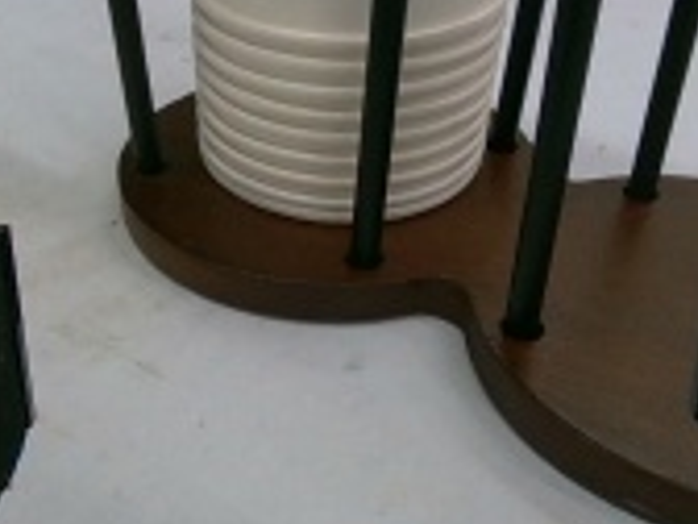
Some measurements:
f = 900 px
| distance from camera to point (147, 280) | 20.7cm. |
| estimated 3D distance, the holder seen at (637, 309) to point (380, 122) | 6.5cm. |
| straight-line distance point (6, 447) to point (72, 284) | 10.8cm. |
